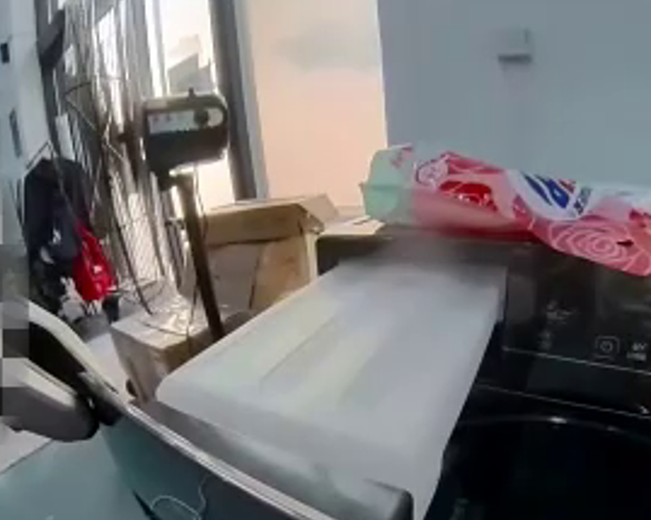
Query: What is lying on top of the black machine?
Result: A pink packet
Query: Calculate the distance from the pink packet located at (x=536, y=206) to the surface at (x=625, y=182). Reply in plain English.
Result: I'd say 29.7in.
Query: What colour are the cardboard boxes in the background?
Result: The cardboard boxes are brown.
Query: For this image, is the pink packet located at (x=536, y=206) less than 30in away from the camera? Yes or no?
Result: yes
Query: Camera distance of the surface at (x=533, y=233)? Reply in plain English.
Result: 10.4in from the camera.
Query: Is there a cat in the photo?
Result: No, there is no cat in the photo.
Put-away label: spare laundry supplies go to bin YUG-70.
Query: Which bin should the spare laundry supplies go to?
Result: They should go to bin YUG-70.
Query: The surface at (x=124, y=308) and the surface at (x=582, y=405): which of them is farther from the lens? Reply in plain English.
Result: The surface at (x=124, y=308) is further.
